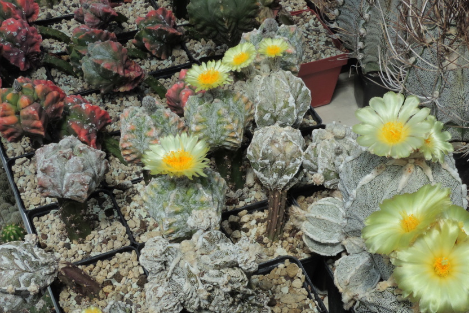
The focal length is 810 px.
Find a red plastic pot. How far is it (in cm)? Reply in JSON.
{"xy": [322, 72], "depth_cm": 76.1}
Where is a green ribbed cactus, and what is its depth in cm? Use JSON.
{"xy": [277, 168], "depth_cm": 58.1}
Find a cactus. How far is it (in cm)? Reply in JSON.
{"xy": [204, 280], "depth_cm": 49.5}
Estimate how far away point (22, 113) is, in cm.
63.1
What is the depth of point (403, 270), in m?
0.442
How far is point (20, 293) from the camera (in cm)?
56.4
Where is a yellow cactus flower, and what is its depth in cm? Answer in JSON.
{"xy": [443, 270], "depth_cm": 44.0}
